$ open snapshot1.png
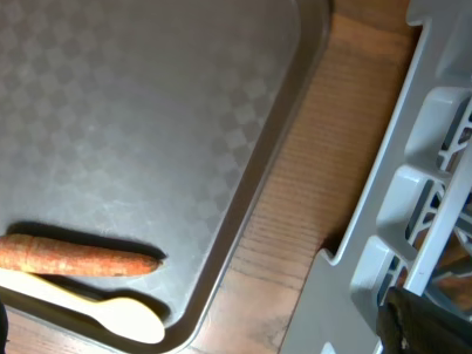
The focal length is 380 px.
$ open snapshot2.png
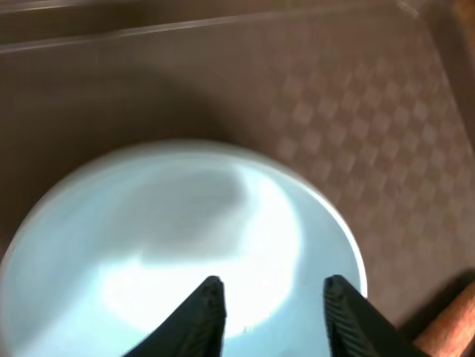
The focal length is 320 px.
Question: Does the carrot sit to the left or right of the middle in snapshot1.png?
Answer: Left

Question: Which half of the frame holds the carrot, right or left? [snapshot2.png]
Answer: Right

